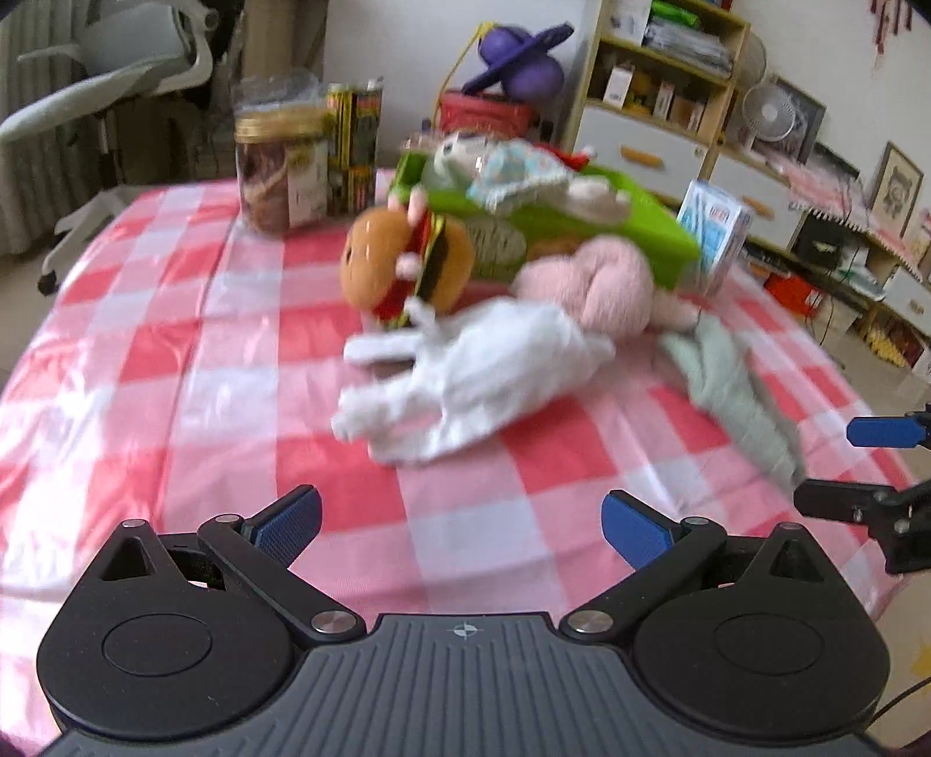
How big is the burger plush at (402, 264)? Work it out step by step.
Actual span ~ 7.2 cm
Opposite edges: (363, 310), (446, 216)
Apparent span = sqrt((446 - 363)**2 + (310 - 216)**2) = 125 px
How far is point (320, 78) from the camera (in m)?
1.10
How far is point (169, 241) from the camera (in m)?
0.33
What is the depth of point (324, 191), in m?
0.35
